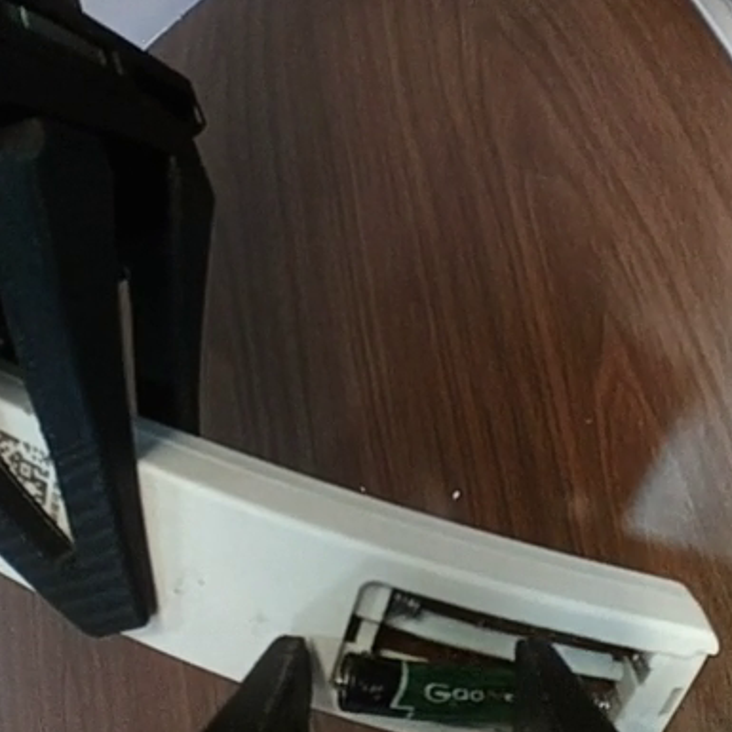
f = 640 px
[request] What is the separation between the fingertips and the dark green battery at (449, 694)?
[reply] It measures 0.8 centimeters.
